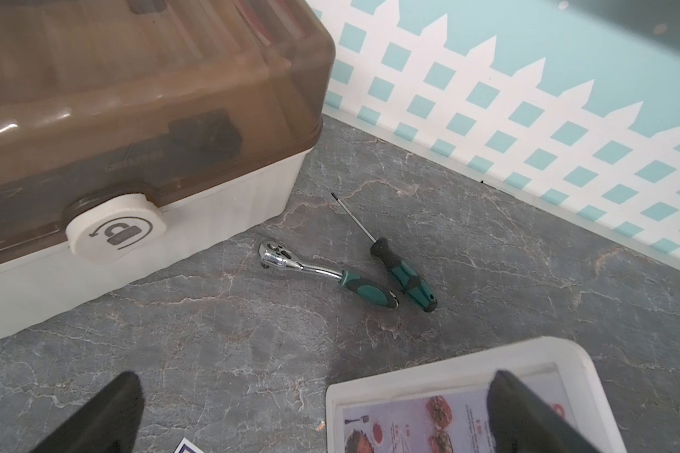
1. how much do i slide the jaws over and up or down so they're lined up on the menu near [421, 450]
A rough figure will do. Answer in a sentence.
You'd go 66 mm to the right and 140 mm down.
2. how far left or right do the fingers have to go to be in line with the screwdriver near [401, 274]
A rough figure will do. Answer in a sentence.
I'd say 96 mm to the right.
3. Camera distance of the screwdriver near [401, 274]? A rough figure will do. Answer in a sentence.
I'd estimate 379 mm.
4. Along the gripper's pointing direction, how far is the fingertip plane from the ratchet near [310, 269]? A rough figure will do. Tell me briefly.
About 235 mm, forward only.
